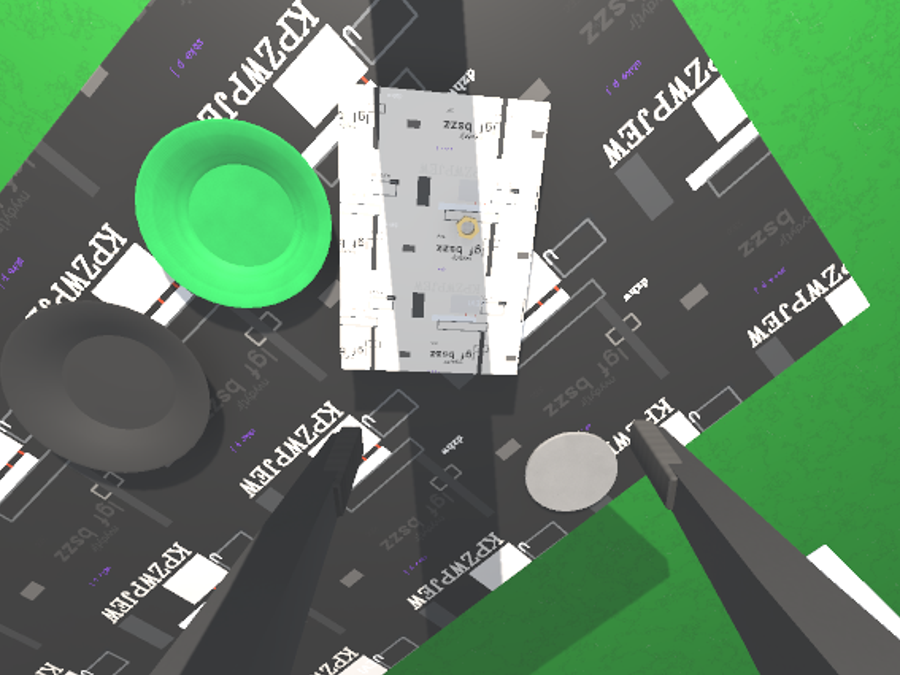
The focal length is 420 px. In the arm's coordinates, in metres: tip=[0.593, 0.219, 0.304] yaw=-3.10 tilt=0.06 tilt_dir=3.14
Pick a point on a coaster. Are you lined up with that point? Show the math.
Coaster: at (570, 470)
Where the gripper would land: (458, 264)
Offset right in the picture ≈ 0.117 m
Offset up in the picture ≈ -0.237 m
Picture right, in the arm's axes = (cos(yaw), sin(yaw)) = (cos(-3.10), sin(-3.10)) = (-0.999, -0.042)
Picture up, in the arm's axes = (-sin(yaw), cos(yaw)) = (0.042, -0.999)
Move = offset right × picture right + offset up × picture up = 0.117 × (-0.999, -0.042) + (-0.237) × (0.042, -0.999) = (-0.127, 0.232) m
Goal = tip + move = (0.593, 0.219) + (-0.127, 0.232) = (0.466, 0.451) m
Length of the move = √((-0.127)² + 0.232²) = 0.264 m
Lined up (within 0.02 m)? 0.264 ≥ 0.02, so no
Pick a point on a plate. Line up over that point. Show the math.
Plate: at (234, 213)
Where the gripper would land: (458, 264)
Offset right in the picture ≈ -0.182 m
Offset up in the picture ≈ 0.041 m
Picture right, in the arm's axes = (cos(yaw), sin(yaw)) = (cos(-3.10), sin(-3.10)) = (-0.999, -0.042)
Picture up, in the arm's axes = (-sin(yaw), cos(yaw)) = (0.042, -0.999)
Move = offset right × picture right + offset up × picture up = -0.182 × (-0.999, -0.042) + 0.041 × (0.042, -0.999) = (0.184, -0.033) m
Goal = tip + move = (0.593, 0.219) + (0.184, -0.033) = (0.777, 0.186) m
Length of the move = √(0.184² + (-0.033)²) = 0.187 m
Lined up already (within 0.02 m)? 0.187 ≥ 0.02, so no
